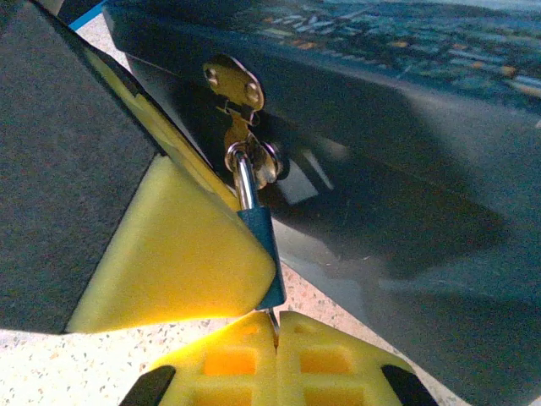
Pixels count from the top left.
Operator: Please estimate how far the surface at (293, 177) lies from the surface at (281, 153). Give it in mm.
Robot: 8 millimeters
Operator: Is the surface at (293, 177) nearer than 200 millimeters to the camera or not? (yes/no)
Robot: yes
Operator: Okay, the surface at (42, 258) versus the surface at (281, 153): which one's closer to the camera?
Robot: the surface at (42, 258)
Operator: camera distance: the surface at (83, 365) less than the surface at (286, 357)? (yes/no)
Robot: no
Operator: The surface at (51, 392) — depth, in mm?
Robot: 178 millimeters
